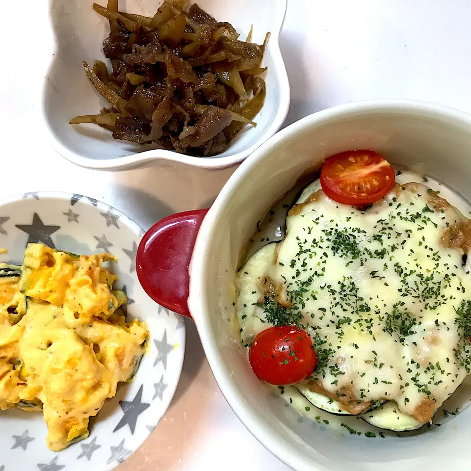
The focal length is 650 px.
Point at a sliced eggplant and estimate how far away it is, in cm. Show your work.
Position in the image: (391, 418)
Endpoints: (360, 415), (427, 423)
Span in the image = sqrt((427 - 360)^2 + (423 - 415)^2) = 67 px
True span: about 2.7 cm
Distance = focal length * true span / span in the image = 650 * 2.7 / 67 = 26.2 cm
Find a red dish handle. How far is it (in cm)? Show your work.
Position in the image: (169, 259)
Endpoints: (161, 305), (178, 213)
Span in the image = sqrt((178 - 161)^2 + (305 - 213)^2) = 94 px
True span: about 3.6 cm
Distance = focal length * true span / span in the image = 650 * 3.6 / 94 = 24.9 cm
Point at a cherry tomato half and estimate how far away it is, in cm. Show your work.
Position in the image: (356, 177)
Endpoints: (320, 178), (395, 176)
Span in the image = sqrt((395 - 320)^2 + (178 - 176)^2) = 75 px
True span: about 3.0 cm
Distance = focal length * true span / span in the image = 650 * 3.0 / 75 = 26.0 cm
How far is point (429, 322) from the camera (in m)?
0.260
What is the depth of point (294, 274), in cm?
26.2
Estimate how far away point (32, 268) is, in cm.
29.5
